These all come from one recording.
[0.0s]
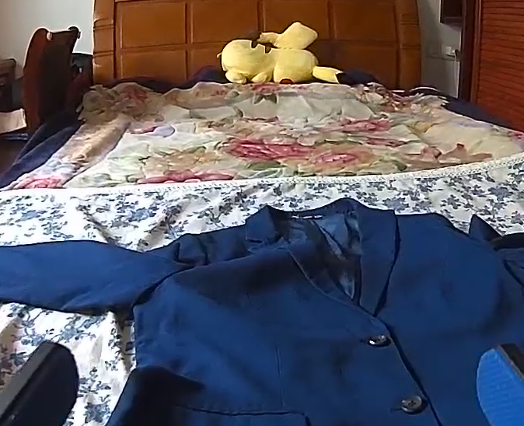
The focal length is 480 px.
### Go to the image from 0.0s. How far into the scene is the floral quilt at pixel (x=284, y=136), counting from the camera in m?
1.38 metres

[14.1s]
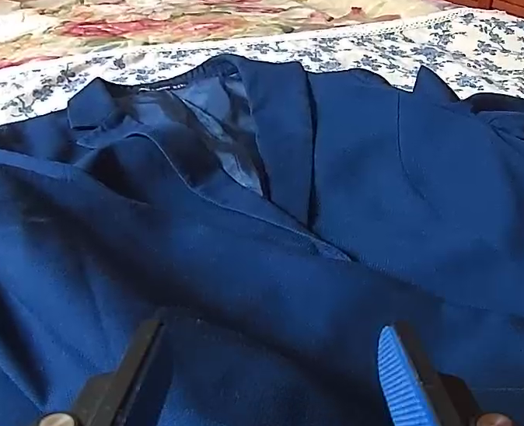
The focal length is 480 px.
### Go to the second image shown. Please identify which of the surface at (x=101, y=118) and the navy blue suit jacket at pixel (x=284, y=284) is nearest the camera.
the navy blue suit jacket at pixel (x=284, y=284)

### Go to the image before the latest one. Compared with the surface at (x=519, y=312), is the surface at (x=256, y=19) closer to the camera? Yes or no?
no

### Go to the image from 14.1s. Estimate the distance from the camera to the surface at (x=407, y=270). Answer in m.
0.24 metres

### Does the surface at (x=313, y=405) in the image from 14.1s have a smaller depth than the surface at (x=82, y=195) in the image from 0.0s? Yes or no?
yes

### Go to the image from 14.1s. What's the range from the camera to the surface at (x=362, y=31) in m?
0.73 metres

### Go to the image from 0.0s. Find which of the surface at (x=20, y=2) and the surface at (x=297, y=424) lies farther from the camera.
the surface at (x=20, y=2)

